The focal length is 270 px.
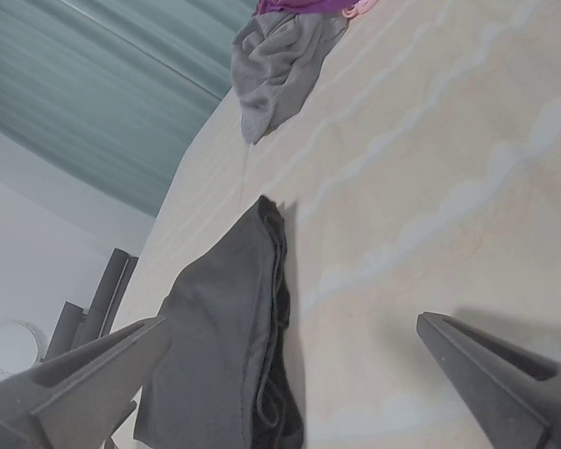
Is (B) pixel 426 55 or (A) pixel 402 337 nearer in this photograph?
(A) pixel 402 337

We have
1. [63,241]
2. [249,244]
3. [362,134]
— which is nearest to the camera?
[362,134]

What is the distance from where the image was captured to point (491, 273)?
8.9 cm

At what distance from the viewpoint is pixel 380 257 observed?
141mm

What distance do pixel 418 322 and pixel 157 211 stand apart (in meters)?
2.846

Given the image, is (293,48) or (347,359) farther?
(293,48)

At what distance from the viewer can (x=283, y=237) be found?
8.77 inches

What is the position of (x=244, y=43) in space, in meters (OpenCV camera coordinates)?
(-0.053, -0.257, 0.334)

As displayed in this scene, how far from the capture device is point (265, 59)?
1.016ft

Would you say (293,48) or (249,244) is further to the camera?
(293,48)

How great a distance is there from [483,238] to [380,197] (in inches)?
2.71

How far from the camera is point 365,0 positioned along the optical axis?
0.288 metres

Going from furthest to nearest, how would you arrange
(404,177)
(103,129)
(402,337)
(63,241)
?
(63,241) > (103,129) > (404,177) > (402,337)

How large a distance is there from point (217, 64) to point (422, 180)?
1687mm

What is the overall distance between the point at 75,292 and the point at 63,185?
1.012 metres

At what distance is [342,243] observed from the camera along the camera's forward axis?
170 mm

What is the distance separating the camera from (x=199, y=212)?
0.528 meters

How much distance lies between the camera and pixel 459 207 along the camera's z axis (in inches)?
4.39

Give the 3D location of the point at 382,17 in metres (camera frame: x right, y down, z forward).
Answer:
(0.122, -0.240, 0.249)

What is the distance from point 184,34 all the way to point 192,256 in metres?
1.499

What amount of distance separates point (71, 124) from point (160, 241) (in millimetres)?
1868

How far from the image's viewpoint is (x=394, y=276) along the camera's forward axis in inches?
5.08

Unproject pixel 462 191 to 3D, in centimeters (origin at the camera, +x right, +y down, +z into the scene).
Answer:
(8.7, -1.4, 11.3)
